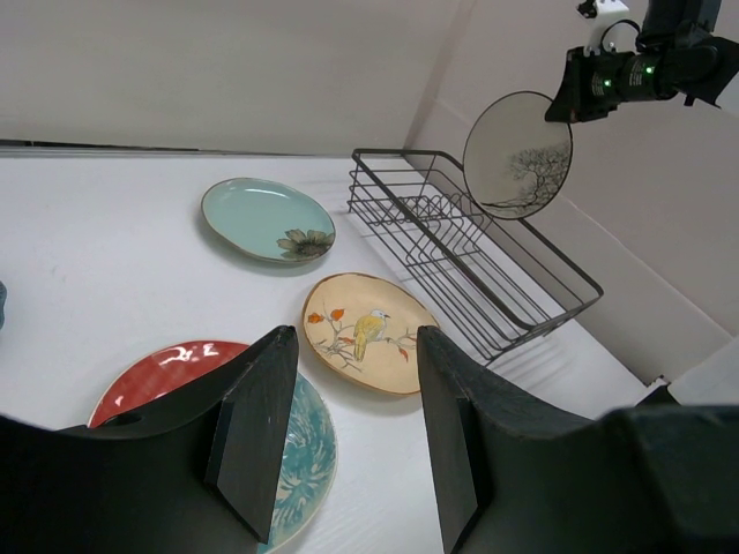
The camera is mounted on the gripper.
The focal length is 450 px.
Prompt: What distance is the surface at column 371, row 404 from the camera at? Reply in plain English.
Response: Close to 51.4 cm.

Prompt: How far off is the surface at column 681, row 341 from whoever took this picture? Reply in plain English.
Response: Maybe 76.4 cm.

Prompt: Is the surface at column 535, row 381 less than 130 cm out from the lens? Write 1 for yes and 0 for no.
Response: 1

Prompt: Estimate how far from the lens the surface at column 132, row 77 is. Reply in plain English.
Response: 64.7 cm, roughly.

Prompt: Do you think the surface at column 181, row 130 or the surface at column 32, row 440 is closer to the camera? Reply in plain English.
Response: The surface at column 32, row 440 is nearer.

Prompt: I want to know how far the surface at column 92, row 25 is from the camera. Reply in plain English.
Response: It's 57.7 cm away.

